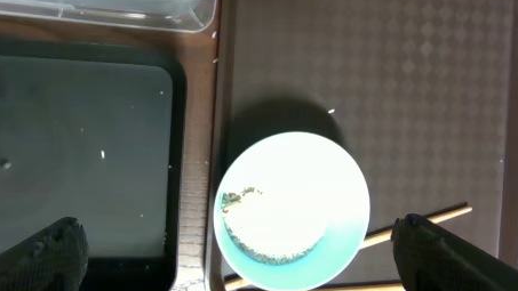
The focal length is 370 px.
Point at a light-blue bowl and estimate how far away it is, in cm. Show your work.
Pixel: (294, 156)
Endpoints: (214, 212), (368, 212)
Size in the image = 368 - 214 = 154 px
Actual size ≈ 12.0 cm
Distance from the camera = focal length · actual size / size in the image = 370 · 12.0 / 154 = 28.8 cm
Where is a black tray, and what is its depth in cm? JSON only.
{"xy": [20, 81], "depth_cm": 28.6}
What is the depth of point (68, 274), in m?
0.091
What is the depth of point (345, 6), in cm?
33.1
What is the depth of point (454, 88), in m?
0.349
